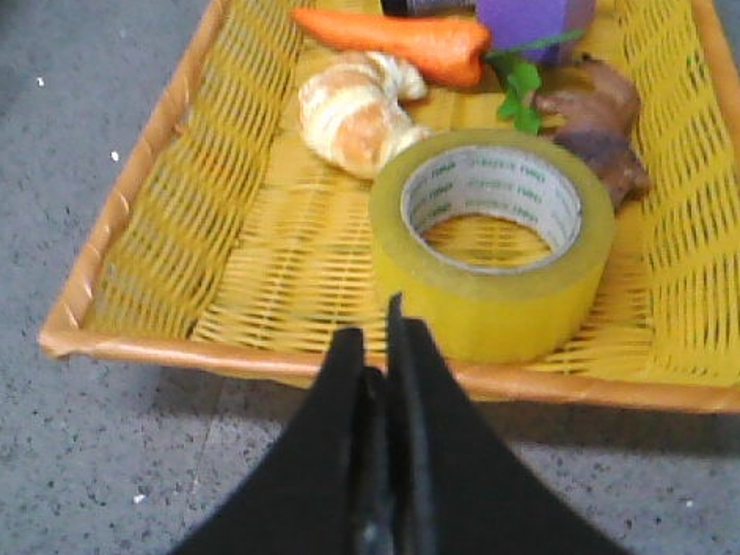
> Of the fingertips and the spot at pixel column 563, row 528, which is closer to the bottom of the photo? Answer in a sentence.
The spot at pixel column 563, row 528 is closer to the bottom edge than the fingertips.
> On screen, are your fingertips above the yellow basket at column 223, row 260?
No.
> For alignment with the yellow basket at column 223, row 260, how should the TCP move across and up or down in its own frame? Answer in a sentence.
It's 78 mm left and 108 mm down.
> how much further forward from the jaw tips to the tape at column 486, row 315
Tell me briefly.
Still 179 mm.
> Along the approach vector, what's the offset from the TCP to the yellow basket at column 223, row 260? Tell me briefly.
About 253 mm.
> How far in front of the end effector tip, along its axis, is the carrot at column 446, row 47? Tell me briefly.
Something like 378 mm.
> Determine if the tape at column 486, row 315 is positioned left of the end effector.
no
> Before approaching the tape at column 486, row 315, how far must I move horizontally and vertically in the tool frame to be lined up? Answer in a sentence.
It's 44 mm right and 95 mm down.
